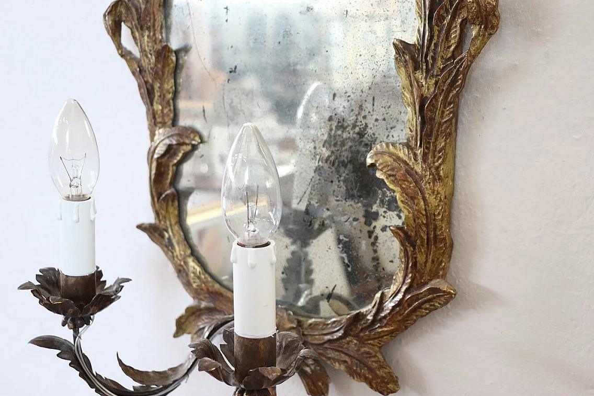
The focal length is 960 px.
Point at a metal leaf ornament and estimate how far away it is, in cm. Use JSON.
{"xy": [67, 305], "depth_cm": 66.3}
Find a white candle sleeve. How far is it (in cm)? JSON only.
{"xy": [254, 290], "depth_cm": 54.9}
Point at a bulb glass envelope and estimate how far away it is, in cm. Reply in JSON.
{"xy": [251, 189], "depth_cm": 55.4}
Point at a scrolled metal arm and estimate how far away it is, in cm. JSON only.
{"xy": [116, 389], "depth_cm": 69.2}
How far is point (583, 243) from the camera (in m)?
0.651
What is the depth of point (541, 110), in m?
0.651
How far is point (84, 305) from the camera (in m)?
0.682
